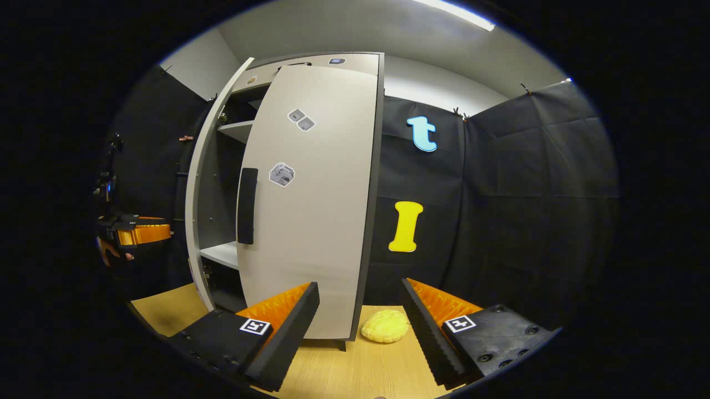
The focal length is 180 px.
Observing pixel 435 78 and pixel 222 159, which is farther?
pixel 435 78

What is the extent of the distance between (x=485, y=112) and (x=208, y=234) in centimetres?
151.8

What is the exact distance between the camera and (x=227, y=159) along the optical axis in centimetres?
48.1

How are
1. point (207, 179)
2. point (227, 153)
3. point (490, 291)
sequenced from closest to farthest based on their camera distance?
point (207, 179)
point (227, 153)
point (490, 291)

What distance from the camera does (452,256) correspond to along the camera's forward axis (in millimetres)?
897

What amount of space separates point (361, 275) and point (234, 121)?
675 mm

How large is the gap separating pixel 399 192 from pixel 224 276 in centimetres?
92.2

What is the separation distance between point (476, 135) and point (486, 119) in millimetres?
143

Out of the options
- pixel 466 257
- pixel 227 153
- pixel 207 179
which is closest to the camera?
pixel 207 179

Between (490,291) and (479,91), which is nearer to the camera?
(490,291)

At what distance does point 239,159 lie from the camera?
0.55 metres

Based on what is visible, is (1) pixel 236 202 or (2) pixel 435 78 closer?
(1) pixel 236 202

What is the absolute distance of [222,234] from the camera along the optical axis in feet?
1.59

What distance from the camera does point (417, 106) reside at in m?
0.91

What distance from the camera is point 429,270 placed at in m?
0.92

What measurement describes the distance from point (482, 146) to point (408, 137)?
454 millimetres

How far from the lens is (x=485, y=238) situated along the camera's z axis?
0.73 metres

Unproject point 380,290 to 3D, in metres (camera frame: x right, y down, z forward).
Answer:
(0.141, 0.583, 0.929)

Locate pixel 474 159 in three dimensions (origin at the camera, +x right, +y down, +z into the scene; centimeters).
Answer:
(69.0, -29.3, 84.1)

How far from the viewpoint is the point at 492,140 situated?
71.4cm

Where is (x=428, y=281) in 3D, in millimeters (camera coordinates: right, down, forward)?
(440, 539, 922)

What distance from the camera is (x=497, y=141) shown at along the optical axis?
26.65 inches

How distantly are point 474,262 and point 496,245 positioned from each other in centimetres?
17.4
